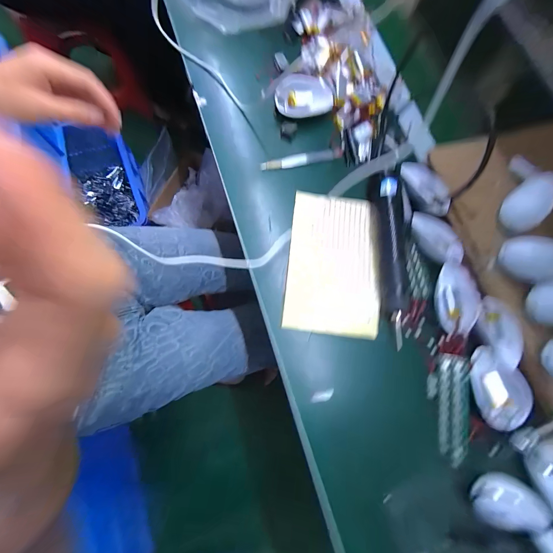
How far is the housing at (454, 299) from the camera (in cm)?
33.1
